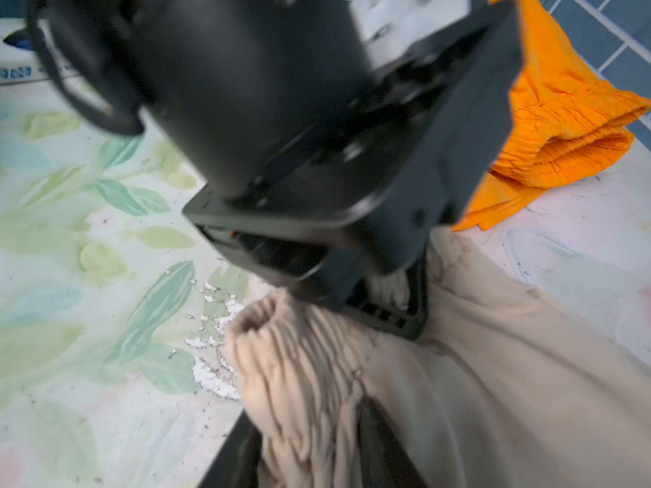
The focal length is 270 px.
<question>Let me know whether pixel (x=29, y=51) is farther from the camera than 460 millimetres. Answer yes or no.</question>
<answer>no</answer>
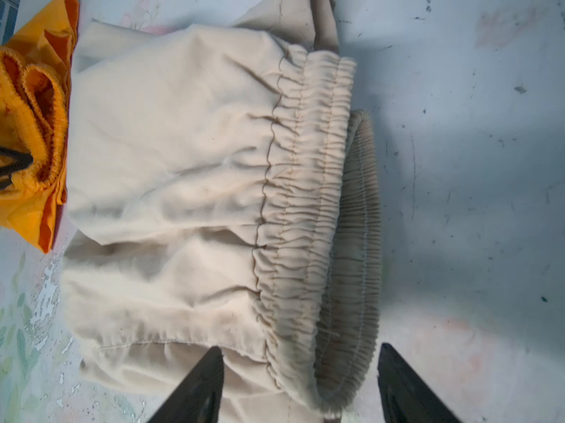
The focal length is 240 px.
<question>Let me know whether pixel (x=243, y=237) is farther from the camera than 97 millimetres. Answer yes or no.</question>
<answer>yes</answer>
